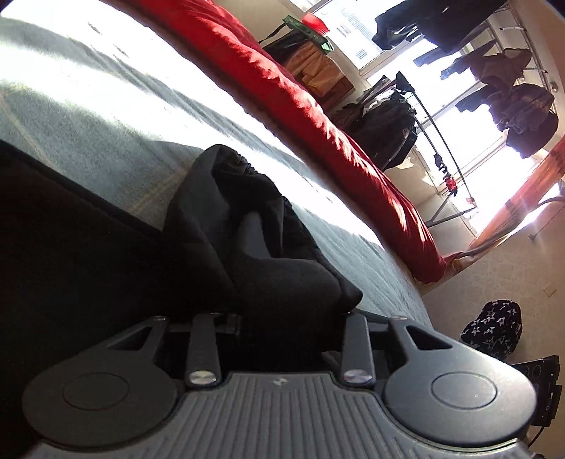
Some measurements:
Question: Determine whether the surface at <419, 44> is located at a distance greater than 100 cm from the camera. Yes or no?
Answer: Yes.

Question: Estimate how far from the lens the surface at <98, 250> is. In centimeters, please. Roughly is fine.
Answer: 11 cm.

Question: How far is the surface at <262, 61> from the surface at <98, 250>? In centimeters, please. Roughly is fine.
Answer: 68 cm.

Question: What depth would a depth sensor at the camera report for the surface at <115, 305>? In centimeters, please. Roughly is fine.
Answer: 10 cm.

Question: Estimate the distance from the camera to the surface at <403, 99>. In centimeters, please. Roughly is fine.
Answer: 154 cm.

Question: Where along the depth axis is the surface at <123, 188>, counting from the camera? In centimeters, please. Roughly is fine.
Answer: 15 cm.

